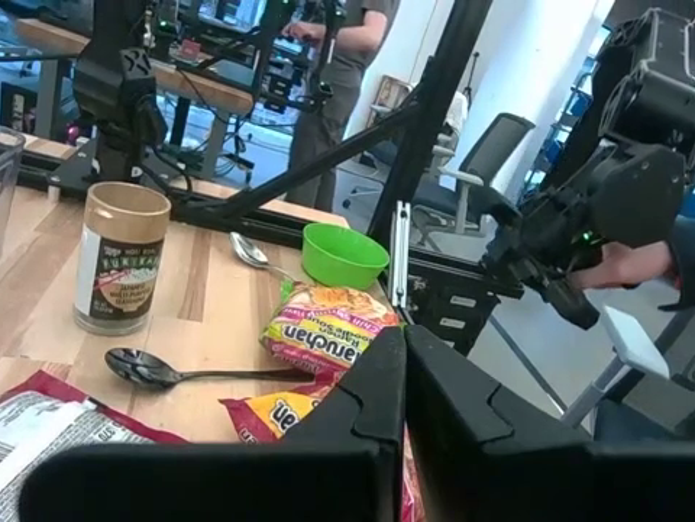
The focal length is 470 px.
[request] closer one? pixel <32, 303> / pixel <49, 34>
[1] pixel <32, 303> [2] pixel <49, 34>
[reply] [1] pixel <32, 303>
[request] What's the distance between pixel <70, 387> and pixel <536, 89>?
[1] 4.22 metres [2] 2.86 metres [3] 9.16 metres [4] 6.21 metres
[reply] [1] 4.22 metres
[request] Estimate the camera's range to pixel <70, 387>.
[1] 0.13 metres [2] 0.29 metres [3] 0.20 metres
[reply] [2] 0.29 metres
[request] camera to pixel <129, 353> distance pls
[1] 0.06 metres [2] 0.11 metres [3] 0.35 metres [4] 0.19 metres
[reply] [3] 0.35 metres
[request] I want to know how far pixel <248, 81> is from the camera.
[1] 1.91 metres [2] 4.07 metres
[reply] [1] 1.91 metres
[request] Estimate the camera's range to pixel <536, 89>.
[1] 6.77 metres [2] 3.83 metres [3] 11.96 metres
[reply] [2] 3.83 metres
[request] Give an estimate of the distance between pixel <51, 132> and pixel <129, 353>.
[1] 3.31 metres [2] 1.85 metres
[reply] [2] 1.85 metres
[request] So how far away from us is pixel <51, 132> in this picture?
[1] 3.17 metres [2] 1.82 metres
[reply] [2] 1.82 metres
